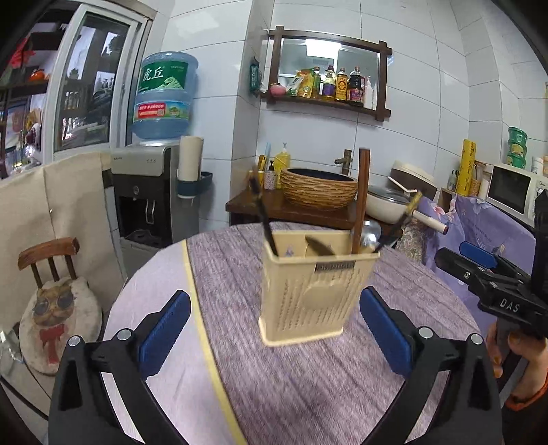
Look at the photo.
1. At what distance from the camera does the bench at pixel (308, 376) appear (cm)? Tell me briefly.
Seen from the camera, the bench at pixel (308, 376) lies at a depth of 22.4cm.
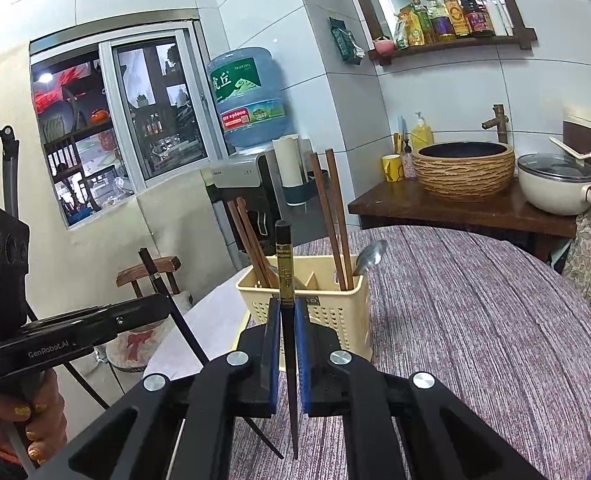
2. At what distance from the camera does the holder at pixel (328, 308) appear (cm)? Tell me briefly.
Seen from the camera, the holder at pixel (328, 308) lies at a depth of 25.9cm.
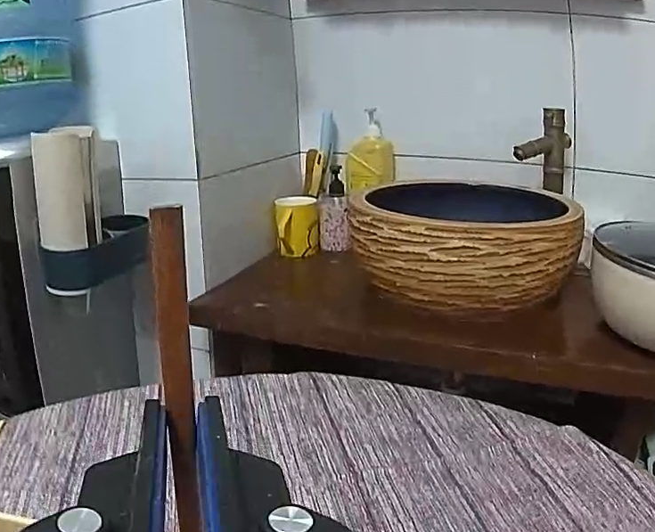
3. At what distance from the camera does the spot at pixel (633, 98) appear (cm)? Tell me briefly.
Seen from the camera, the spot at pixel (633, 98) lies at a depth of 90.3cm.
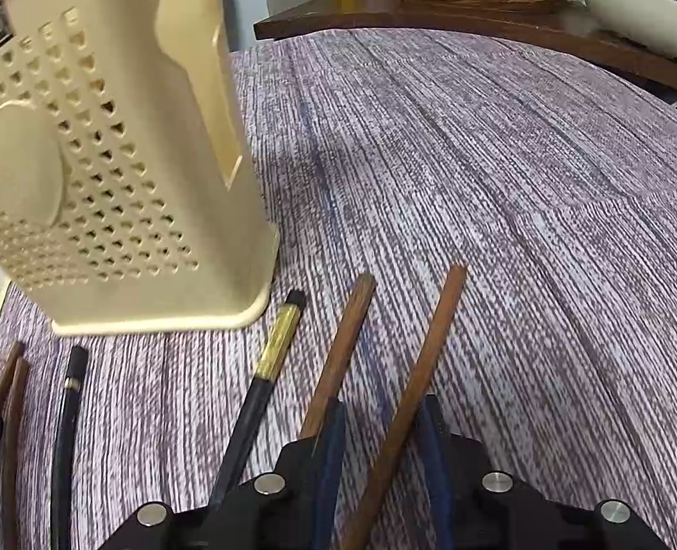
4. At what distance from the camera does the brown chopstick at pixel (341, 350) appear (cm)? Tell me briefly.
Seen from the camera, the brown chopstick at pixel (341, 350) lies at a depth of 14.2cm.
